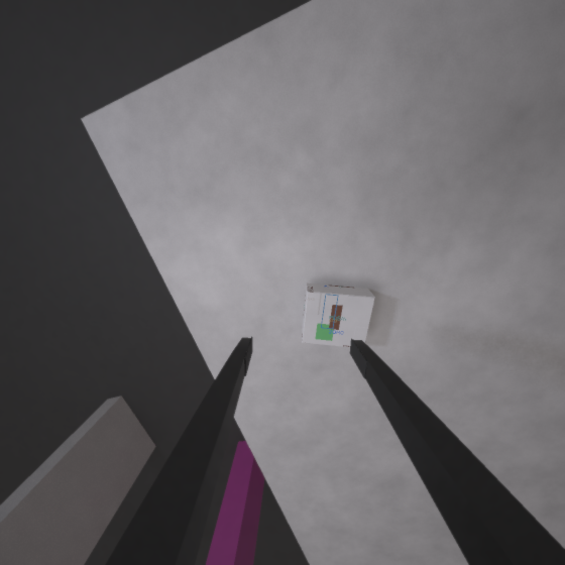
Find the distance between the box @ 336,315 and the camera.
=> The camera is 0.212 m from the box @ 336,315.
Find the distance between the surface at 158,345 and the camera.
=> The camera is 1.169 m from the surface at 158,345.
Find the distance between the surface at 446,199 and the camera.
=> The camera is 0.196 m from the surface at 446,199.
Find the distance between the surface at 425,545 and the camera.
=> The camera is 0.357 m from the surface at 425,545.
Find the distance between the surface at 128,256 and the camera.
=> The camera is 1.021 m from the surface at 128,256.
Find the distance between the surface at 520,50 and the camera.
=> The camera is 0.162 m from the surface at 520,50.
